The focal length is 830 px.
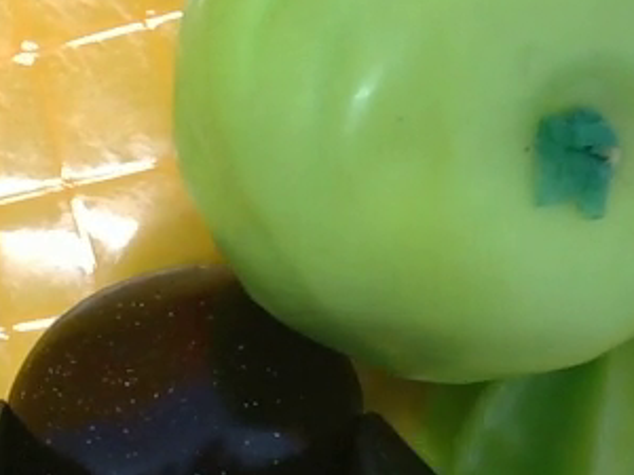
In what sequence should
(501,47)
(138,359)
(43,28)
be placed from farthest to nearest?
(43,28) → (138,359) → (501,47)

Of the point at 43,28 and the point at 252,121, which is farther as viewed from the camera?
the point at 43,28

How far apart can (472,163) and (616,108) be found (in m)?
0.015

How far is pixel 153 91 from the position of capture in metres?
0.163

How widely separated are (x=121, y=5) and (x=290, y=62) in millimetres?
74

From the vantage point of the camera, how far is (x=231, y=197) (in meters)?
0.107

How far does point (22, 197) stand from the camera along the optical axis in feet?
0.557

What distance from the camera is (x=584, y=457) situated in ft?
0.436

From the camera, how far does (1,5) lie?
0.159 metres

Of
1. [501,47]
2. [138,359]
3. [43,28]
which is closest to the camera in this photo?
[501,47]

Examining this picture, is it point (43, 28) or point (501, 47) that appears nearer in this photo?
point (501, 47)

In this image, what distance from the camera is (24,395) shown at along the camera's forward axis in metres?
0.127

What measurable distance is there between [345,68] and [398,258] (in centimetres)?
2.2

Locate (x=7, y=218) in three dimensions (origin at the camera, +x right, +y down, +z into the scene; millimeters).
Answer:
(-66, -4, 171)

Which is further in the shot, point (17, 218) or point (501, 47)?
point (17, 218)

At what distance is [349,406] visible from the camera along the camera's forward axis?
5.17 inches

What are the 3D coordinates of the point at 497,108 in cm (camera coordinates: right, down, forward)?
(1.8, -1.3, 8.8)

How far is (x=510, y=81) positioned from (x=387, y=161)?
0.048 ft

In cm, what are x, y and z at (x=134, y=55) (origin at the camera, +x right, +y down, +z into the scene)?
(-3.5, -3.5, 16.1)

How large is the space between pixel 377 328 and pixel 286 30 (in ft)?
0.125

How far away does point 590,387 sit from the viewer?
0.437 ft

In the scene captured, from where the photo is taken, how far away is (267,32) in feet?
0.324

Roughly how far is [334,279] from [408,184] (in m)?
0.017
